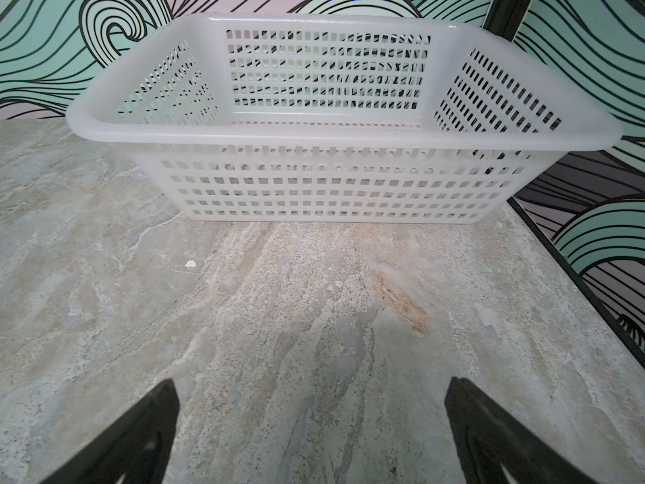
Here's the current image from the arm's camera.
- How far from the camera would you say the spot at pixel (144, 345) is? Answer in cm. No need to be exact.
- 17 centimeters
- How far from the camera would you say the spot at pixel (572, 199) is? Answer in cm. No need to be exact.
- 30 centimeters
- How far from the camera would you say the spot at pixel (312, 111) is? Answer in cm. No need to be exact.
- 36 centimeters
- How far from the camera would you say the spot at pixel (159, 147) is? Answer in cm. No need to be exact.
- 16 centimeters
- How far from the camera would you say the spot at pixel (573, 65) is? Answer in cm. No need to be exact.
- 30 centimeters
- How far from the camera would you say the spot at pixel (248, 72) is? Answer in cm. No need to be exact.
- 33 centimeters
